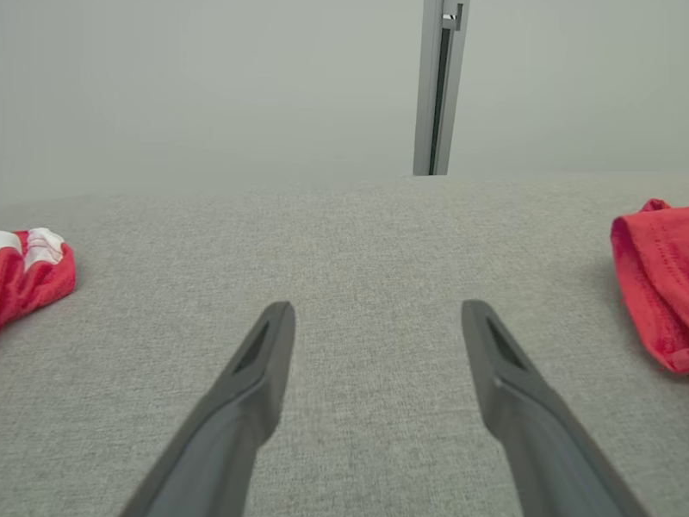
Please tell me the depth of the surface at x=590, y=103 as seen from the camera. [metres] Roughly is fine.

approximately 0.68 metres

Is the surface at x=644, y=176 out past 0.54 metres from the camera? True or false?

false

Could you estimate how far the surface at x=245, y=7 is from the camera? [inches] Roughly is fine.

approximately 24 inches

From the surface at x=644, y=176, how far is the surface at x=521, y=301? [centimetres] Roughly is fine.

approximately 30 centimetres

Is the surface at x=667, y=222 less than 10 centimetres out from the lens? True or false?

false

